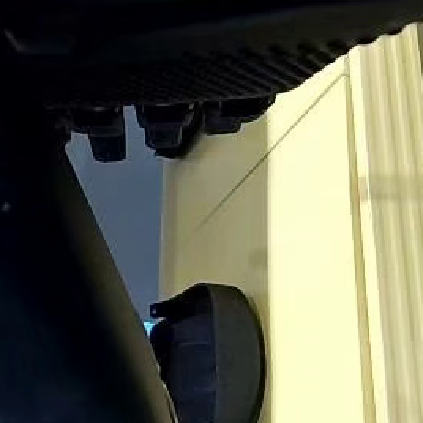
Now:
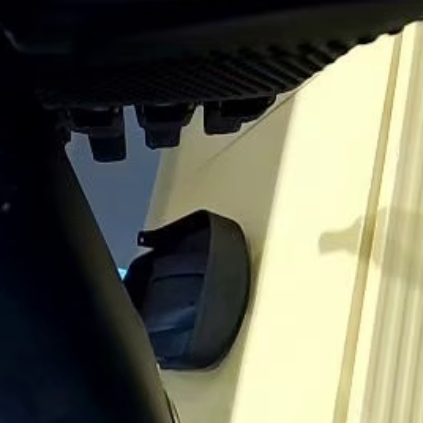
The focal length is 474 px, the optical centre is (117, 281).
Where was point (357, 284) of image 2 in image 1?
[360, 350]
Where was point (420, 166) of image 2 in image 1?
[397, 221]
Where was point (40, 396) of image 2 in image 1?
on the gripper
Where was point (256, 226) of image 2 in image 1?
[258, 287]
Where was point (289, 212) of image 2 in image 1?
[285, 273]
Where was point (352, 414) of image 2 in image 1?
out of view
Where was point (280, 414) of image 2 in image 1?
out of view
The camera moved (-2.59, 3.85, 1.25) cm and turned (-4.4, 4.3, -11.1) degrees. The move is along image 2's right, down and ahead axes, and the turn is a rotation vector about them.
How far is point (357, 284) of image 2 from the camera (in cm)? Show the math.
Same point in image 1: (360, 350)
Lens distortion: small
With the camera's turn undone = (360, 350) rotated by (4.4, -4.3, 11.1) degrees = (301, 352)
Parallax in y = 352 - 284 = 68 px
Pixels from centre = 352 - 281 = 71 px
Depth = (focal length × move down - pixels from centre × move ahead) / parallax = (474 × 3.85 - 71 × 1.25) / 68 = (1824.9 - 88.75) / 68 = 1736.15 / 68 = 25.5 cm
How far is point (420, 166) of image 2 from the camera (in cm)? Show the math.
Same point in image 1: (397, 221)
Lens distortion: small
With the camera's turn undone = (397, 221) rotated by (4.4, -4.3, 11.1) degrees = (363, 237)
Parallax in y = 237 - 166 = 71 px
Pixels from centre = 237 - 281 = -44 px
Depth = (focal length × move down - pixels from centre × move ahead) / parallax = (474 × 3.85 - (-44) × 1.25) / 71 = (1824.9 - (-55)) / 71 = 1879.9 / 71 = 26.5 cm
